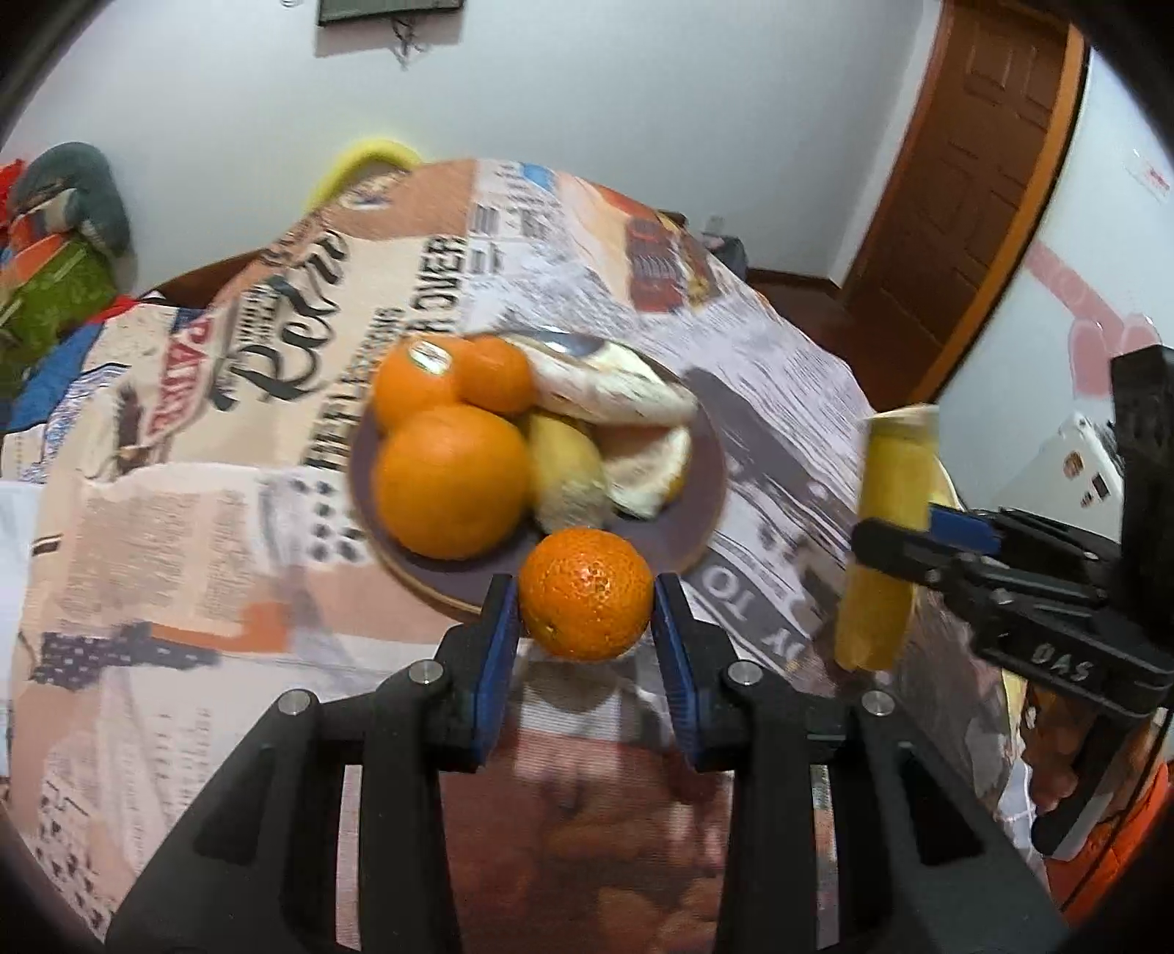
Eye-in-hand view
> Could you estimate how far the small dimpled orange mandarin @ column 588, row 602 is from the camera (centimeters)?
10.4 centimeters.
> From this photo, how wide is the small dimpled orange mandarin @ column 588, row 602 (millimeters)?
34 millimeters.
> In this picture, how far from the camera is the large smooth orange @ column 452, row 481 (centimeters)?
15.2 centimeters.
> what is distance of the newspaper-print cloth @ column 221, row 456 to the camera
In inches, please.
7.3 inches.
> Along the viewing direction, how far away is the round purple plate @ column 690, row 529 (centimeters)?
20.3 centimeters.
